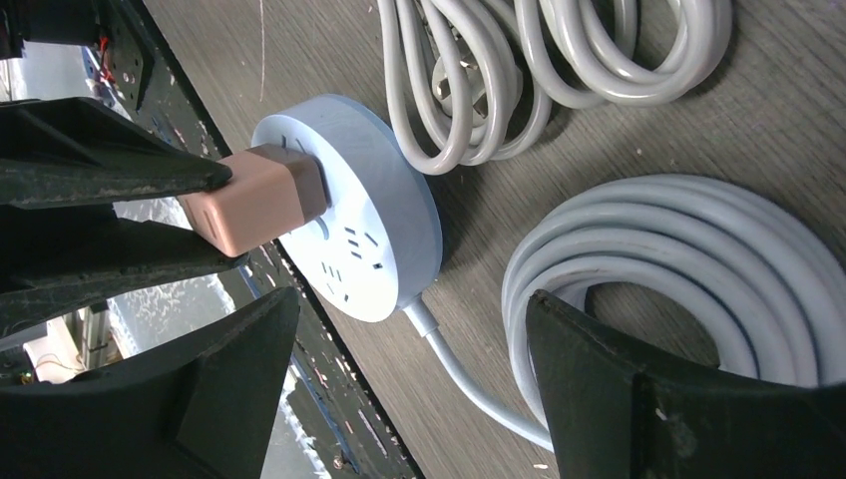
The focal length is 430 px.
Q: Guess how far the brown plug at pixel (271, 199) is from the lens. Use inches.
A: Depth: 6.3 inches.
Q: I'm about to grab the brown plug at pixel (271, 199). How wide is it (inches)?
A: Probably around 2.1 inches.
